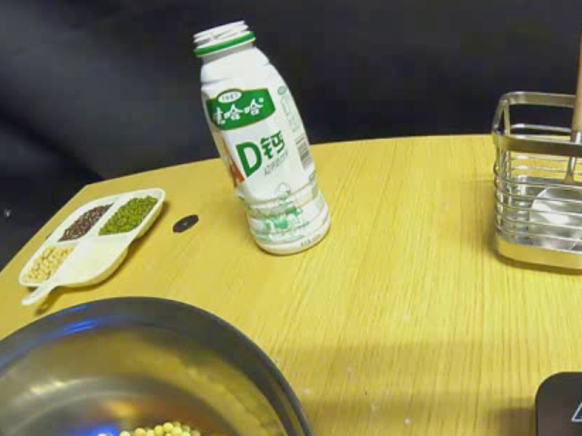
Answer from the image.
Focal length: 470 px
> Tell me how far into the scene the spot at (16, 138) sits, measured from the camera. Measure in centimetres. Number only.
70.9
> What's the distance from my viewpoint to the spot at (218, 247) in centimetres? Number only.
41.2
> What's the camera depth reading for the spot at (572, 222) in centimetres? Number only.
26.2
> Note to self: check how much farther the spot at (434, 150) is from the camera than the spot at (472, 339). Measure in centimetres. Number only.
23.5
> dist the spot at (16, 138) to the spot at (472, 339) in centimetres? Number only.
80.6
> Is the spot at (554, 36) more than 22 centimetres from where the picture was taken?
yes
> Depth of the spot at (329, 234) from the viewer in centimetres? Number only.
37.9
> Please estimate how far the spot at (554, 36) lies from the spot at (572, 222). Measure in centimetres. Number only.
40.5
